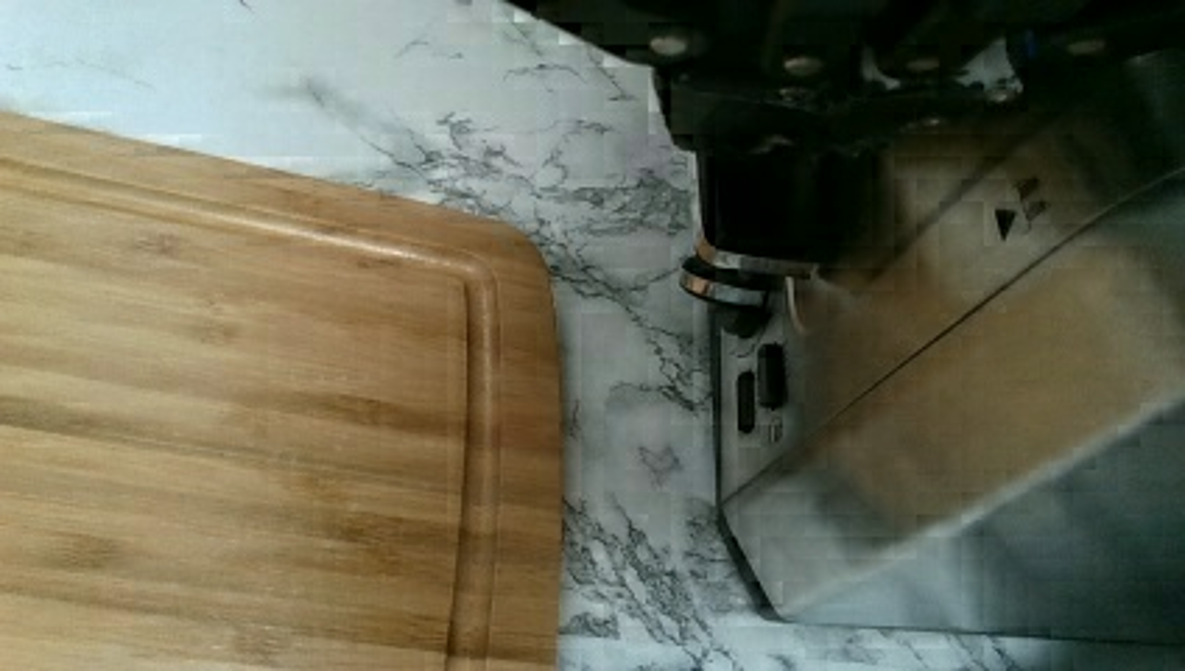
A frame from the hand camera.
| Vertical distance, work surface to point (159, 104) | 0.000 metres. |
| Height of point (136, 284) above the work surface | 0.019 metres. |
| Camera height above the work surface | 0.233 metres. |
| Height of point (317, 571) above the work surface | 0.019 metres. |
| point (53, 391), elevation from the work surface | 0.019 metres. |
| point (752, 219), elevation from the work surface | 0.097 metres. |
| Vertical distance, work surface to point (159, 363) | 0.019 metres. |
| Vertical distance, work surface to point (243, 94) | 0.000 metres. |
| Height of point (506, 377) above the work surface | 0.018 metres. |
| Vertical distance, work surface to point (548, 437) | 0.018 metres. |
